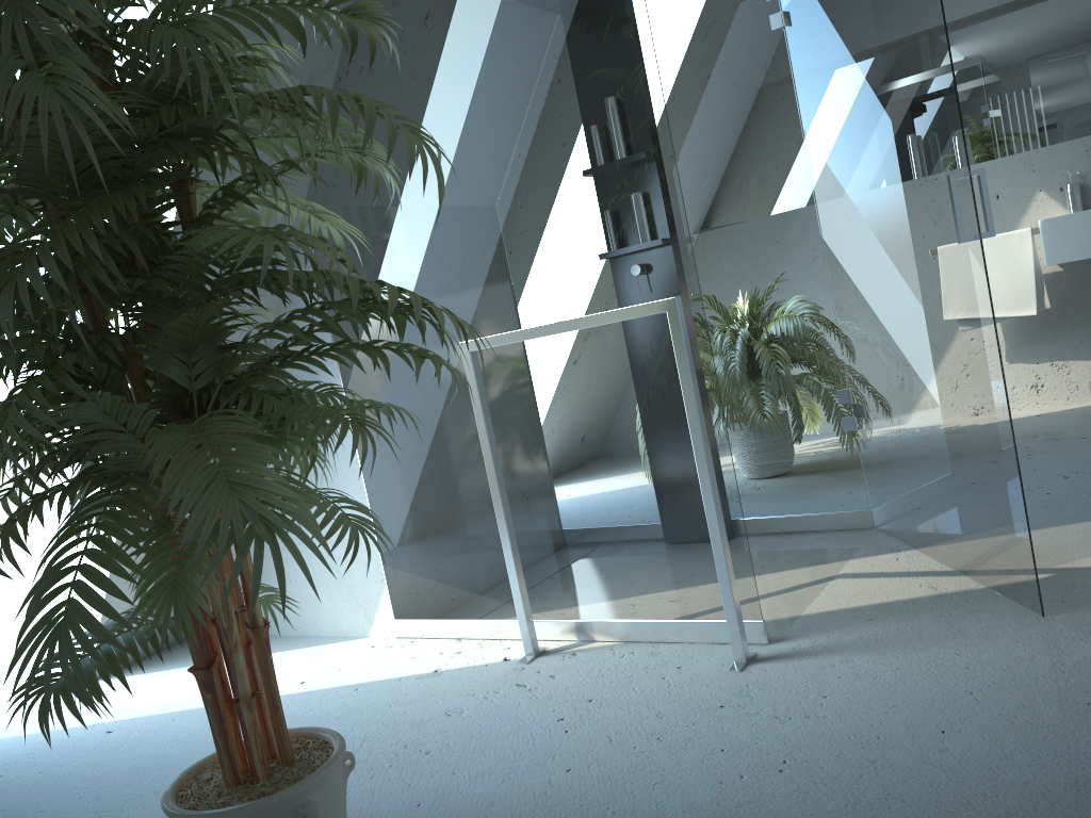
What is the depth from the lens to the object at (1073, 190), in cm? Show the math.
Edge pixels: (1070, 172), (1075, 212)
Physical span across the line of sight ≈ 18.9 cm
Span in the image = √((1075 − 1070)² + (212 − 172)²) = 40 px
Focal length ≈ 940 px
Distance from the camera = focal length × physical span / span in the image = 940 × 18.9 / 40 = 444.1 cm
